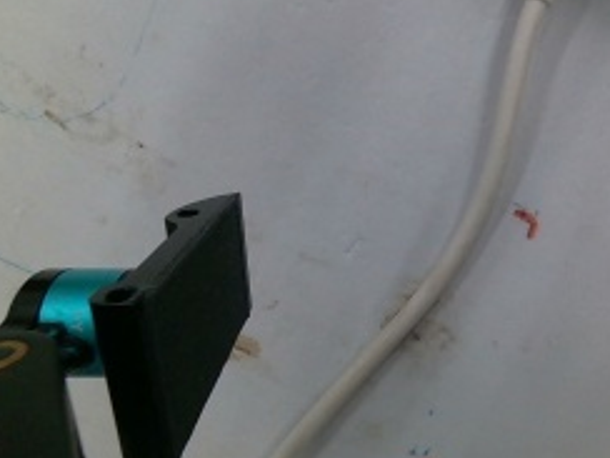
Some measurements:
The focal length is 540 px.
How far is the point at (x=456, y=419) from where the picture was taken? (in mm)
About 189 millimeters
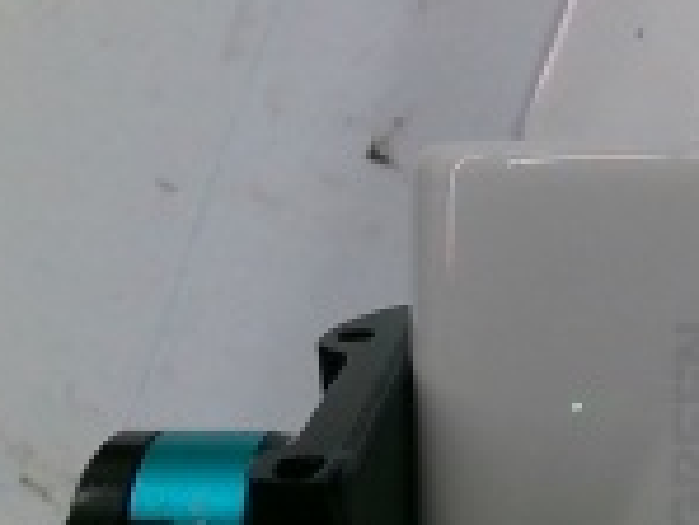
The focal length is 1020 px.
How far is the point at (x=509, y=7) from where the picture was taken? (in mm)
About 263 millimeters
